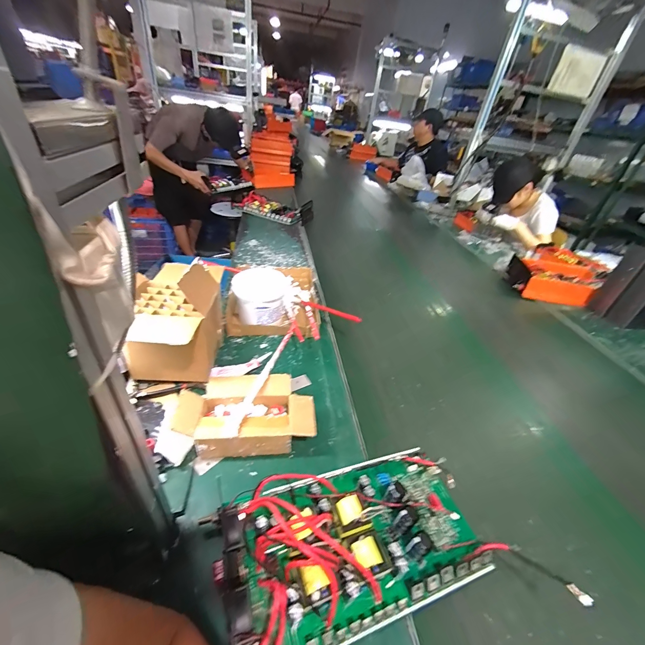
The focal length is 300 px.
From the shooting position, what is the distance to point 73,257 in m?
0.182

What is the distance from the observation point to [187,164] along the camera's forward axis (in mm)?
1934

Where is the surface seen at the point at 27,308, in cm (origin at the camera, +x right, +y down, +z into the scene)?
(-18.8, -0.9, 19.1)

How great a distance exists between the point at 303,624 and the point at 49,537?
0.274 m

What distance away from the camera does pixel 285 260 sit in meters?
1.098

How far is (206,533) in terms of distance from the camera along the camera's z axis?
0.402 metres

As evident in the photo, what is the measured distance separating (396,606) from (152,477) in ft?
1.039

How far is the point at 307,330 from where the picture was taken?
2.399ft

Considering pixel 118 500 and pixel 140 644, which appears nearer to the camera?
pixel 140 644

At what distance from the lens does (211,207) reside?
2.156 m

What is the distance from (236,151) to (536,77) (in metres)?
1.943

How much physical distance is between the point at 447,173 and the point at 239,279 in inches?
87.10

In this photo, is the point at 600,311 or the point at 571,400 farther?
the point at 600,311

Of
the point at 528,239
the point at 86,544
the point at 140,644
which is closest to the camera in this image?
the point at 140,644

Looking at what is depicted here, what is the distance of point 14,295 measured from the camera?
18.0 centimetres

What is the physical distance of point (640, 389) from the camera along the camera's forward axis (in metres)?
0.622

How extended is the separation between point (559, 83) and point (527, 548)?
2465mm

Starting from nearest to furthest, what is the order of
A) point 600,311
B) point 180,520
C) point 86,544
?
point 86,544 → point 180,520 → point 600,311

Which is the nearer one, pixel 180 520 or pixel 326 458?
pixel 180 520

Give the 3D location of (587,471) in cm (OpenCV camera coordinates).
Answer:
(50.3, 28.2, 56.8)

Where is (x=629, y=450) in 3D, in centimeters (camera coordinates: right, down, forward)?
(57.6, 24.1, 56.2)

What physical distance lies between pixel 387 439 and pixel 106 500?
2.040ft

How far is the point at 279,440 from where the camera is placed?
0.476 meters
